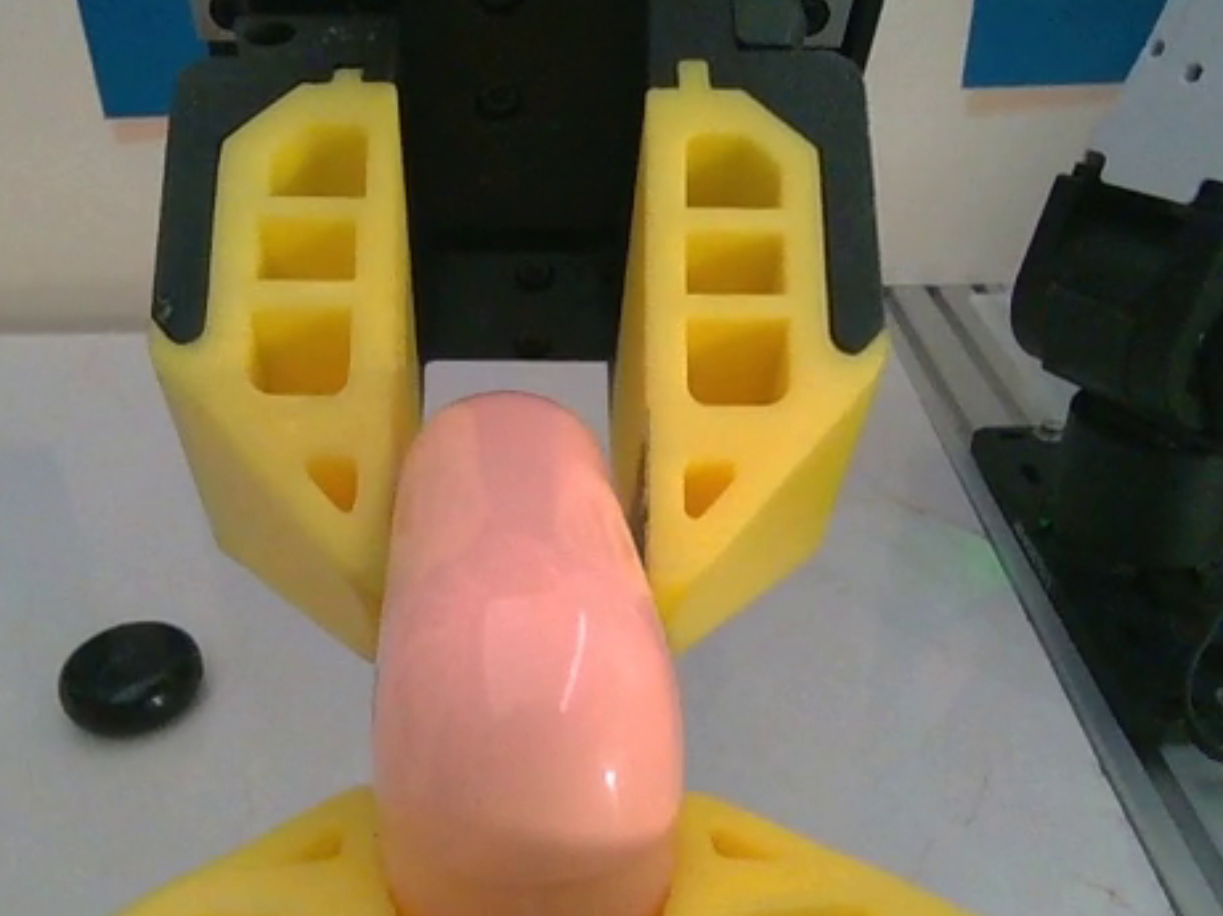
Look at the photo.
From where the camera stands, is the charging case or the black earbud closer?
the charging case
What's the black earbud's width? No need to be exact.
48 millimeters
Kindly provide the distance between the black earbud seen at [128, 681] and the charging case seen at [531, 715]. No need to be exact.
327 millimeters
